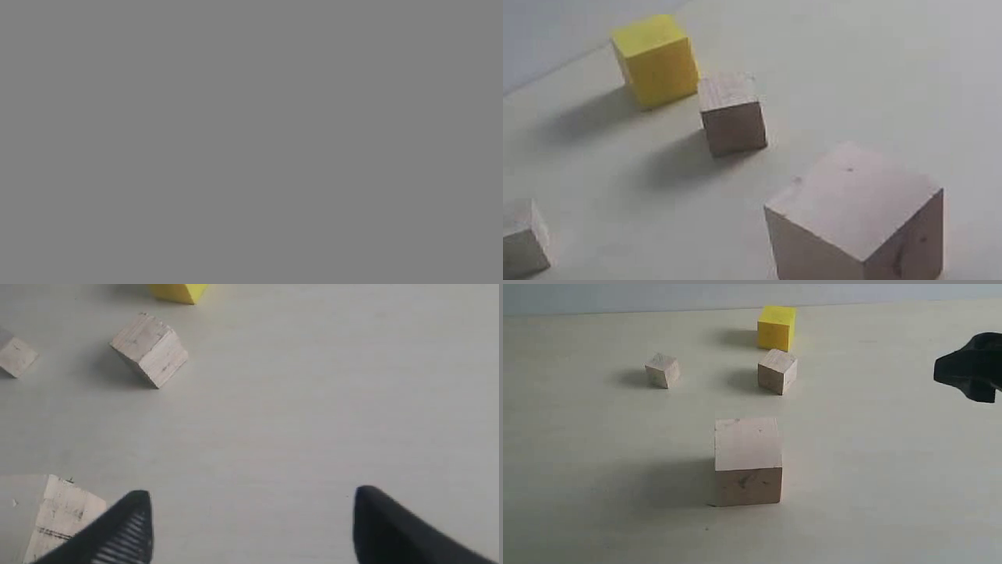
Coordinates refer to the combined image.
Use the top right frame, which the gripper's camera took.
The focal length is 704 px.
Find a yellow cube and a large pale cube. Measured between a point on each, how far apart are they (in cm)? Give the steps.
Yellow cube: pixel (655, 61), depth ≈ 64.4 cm
Large pale cube: pixel (854, 230), depth ≈ 40.9 cm
Offset across the image ≈ 21.9 cm
Depth offset = 64.4 - 40.9 = 23.5 cm
Straight-line distance = sqrt(offset across the image^2 + depth offset^2) = sqrt(21.9^2 + 23.5^2) = 32.1 cm
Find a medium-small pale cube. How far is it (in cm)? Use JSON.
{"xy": [733, 111], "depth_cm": 57.8}
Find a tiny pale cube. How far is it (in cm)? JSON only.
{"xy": [512, 240], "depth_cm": 49.7}
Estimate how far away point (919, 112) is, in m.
0.62
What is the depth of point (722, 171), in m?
0.59
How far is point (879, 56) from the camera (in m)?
0.70
